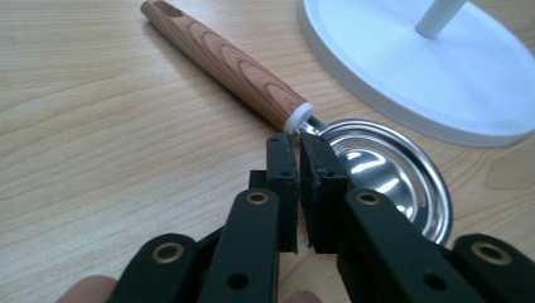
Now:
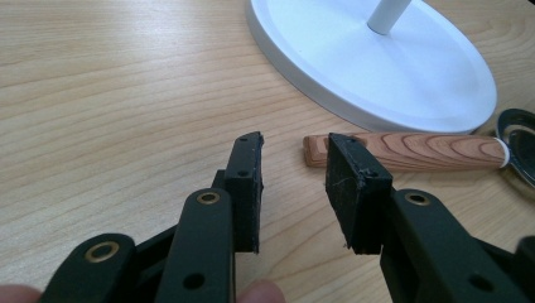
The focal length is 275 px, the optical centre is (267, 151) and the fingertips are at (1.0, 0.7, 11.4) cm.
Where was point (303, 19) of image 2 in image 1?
[354, 25]
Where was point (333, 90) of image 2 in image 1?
[388, 95]
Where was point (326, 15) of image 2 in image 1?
[375, 21]
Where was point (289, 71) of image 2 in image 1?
[346, 77]
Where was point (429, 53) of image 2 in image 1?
[479, 56]
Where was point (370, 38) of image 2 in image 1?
[418, 42]
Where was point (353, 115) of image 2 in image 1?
[408, 119]
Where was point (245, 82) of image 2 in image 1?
[305, 89]
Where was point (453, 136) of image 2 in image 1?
[503, 140]
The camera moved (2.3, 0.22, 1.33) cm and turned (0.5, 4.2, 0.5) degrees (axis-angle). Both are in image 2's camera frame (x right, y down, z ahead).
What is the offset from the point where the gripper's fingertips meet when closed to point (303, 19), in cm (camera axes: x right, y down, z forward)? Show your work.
In image 1: (354, 25)
Lens distortion: small
With the camera's turn undone = (354, 25) rotated by (-0.5, -4.2, -0.5) degrees = (331, 30)
Parallax in x = 331 - 303 = 28 px
Pixels from centre = 331 - 267 = 64 px
Depth = (focal length * move right - pixels from centre * move ahead) / parallax = (275 * 2.3 - 64 * 1.33) / 28 = (632.5 - 85.12) / 28 = 547.38 / 28 = 19.5 cm
Right of the camera = (x - centre x) * depth / focal length = (303 - 267) * 19.5 / 275 = 2.6 cm
Down from the camera = (y - centre y) * depth / focal length = (19 - 151) * 19.5 / 275 = -9.4 cm
From the fingertips = (right, down, depth) - fingertips = (2.6, -9.4, 19.5) - (1.0, 0.7, 11.4) = (1.6, -10.1, 8.1) cm
Is that point where the fingertips would close? no
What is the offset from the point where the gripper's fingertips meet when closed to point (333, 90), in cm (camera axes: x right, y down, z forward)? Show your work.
In image 1: (388, 95)
Lens distortion: small
With the camera's turn undone = (388, 95) rotated by (-0.5, -4.2, -0.5) degrees = (364, 98)
Parallax in x = 364 - 333 = 31 px
Pixels from centre = 364 - 267 = 97 px
Depth = (focal length * move right - pixels from centre * move ahead) / parallax = (275 * 2.3 - 97 * 1.33) / 31 = (632.5 - 129.01) / 31 = 503.49 / 31 = 16.2 cm
Right of the camera = (x - centre x) * depth / focal length = (333 - 267) * 16.2 / 275 = 3.9 cm
Down from the camera = (y - centre y) * depth / focal length = (90 - 151) * 16.2 / 275 = -3.6 cm
From the fingertips = (right, down, depth) - fingertips = (3.9, -3.6, 16.2) - (1.0, 0.7, 11.4) = (2.9, -4.3, 4.8) cm
Is that point where the fingertips would close? no
